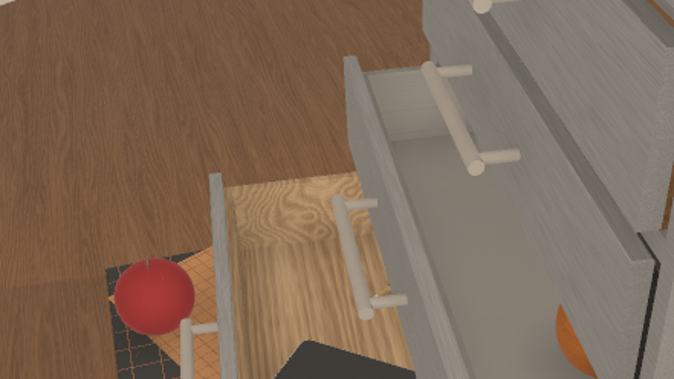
Q: Could you estimate how far the spot at x=187, y=352 is from the camera, in metres? Just the number.
A: 0.778
Q: Could you work out the distance between the spot at x=418, y=197 and the spot at x=636, y=167, in metres? Just the number.
A: 0.427
Q: Compute the depth of the spot at x=418, y=197 in camera coordinates. Use metres. Just the number.
A: 0.843
Q: What depth does the camera see the spot at x=492, y=259 at, in metres? Just the number.
A: 0.764
Q: closer to camera: the spot at x=512, y=219 or the spot at x=272, y=222?
A: spot at x=512, y=219
Q: Which sits in front relative to the camera, the spot at x=326, y=312 or the spot at x=636, y=167?
A: spot at x=636, y=167
Q: Can you measure the spot at x=326, y=312 to the spot at x=492, y=259, in metres? Just the number.
A: 0.190
